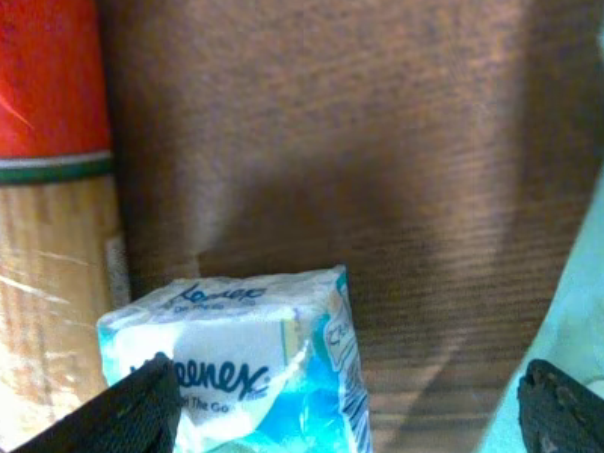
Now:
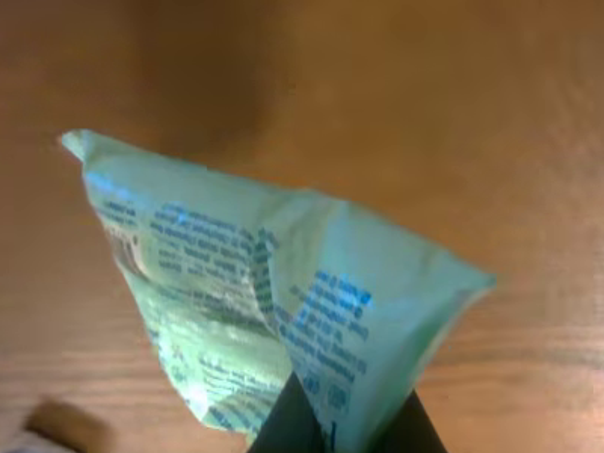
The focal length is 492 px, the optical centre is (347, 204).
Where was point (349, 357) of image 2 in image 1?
moved
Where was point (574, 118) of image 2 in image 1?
out of view
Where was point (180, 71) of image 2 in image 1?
out of view
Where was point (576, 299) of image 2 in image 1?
out of view
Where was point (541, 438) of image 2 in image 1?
out of view
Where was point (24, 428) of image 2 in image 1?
out of view
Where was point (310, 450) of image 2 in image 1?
on the gripper
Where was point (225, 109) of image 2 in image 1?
out of view
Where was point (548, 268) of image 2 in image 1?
out of view
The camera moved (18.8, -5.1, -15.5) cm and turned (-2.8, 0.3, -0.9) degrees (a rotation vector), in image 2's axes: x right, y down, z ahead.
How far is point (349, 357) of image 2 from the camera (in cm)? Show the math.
Same point in image 1: it moved, so can't triangulate
Estimated depth ≈ 7.5 cm
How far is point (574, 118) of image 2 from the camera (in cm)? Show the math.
Same point in image 1: out of view, so can't triangulate
Estimated depth ≈ 18.2 cm
